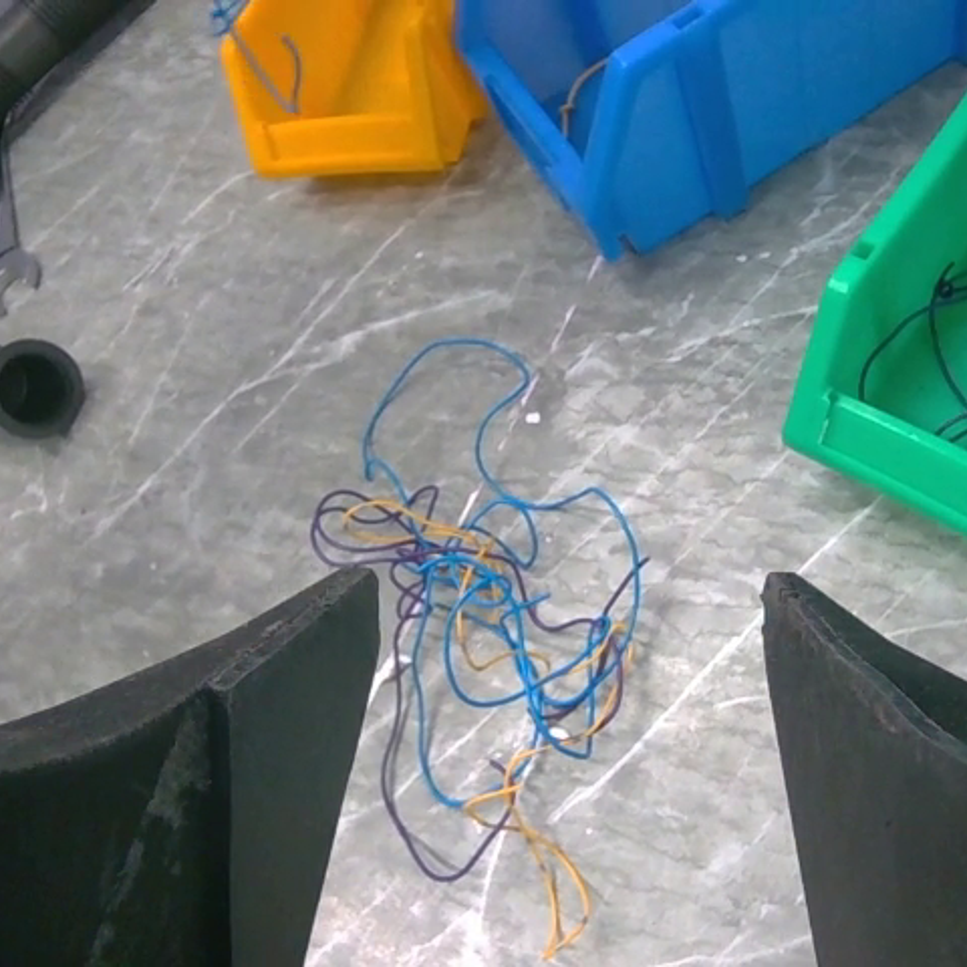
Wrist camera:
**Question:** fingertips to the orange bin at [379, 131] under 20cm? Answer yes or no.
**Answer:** No

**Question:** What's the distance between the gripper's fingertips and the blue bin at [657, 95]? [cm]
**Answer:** ~25.6cm

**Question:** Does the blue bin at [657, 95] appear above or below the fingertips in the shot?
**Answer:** Above

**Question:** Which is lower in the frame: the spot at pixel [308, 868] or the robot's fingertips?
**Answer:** The spot at pixel [308, 868]

